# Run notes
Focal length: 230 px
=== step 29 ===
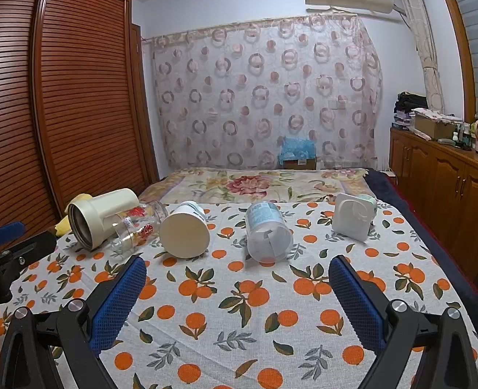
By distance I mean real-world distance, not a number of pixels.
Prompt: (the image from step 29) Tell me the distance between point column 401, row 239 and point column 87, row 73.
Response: 5 ft

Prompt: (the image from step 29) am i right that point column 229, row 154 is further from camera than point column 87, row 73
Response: yes

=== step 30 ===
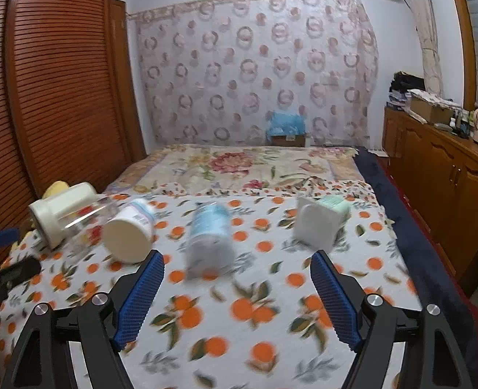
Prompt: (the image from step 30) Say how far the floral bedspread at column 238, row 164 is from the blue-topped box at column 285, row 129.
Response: 3 ft

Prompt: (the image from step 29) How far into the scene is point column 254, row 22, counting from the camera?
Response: 6 ft

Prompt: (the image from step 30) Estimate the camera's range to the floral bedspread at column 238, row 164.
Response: 4 ft

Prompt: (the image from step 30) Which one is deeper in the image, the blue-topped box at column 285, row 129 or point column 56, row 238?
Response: the blue-topped box at column 285, row 129

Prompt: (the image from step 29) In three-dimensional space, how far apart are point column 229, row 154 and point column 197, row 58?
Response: 4 ft

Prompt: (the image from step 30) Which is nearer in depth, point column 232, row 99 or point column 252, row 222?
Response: point column 252, row 222

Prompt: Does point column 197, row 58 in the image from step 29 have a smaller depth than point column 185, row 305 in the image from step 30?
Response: no

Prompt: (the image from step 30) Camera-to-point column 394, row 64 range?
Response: 5 ft

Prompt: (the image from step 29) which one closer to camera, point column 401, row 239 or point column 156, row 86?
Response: point column 401, row 239

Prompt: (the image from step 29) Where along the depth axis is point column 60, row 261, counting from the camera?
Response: 1 ft

